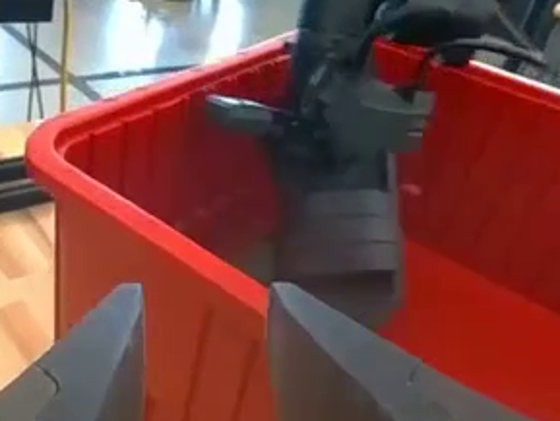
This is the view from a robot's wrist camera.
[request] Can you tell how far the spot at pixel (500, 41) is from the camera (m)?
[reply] ~0.501 m
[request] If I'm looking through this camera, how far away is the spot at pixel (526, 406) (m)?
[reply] ~0.568 m
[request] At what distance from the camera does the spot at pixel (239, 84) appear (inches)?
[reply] ~21.1 in
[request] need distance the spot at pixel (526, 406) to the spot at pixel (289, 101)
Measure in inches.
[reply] ~12.6 in
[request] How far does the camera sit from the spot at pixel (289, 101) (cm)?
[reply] ~49.2 cm
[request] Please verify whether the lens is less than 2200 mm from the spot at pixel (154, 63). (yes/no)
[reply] no
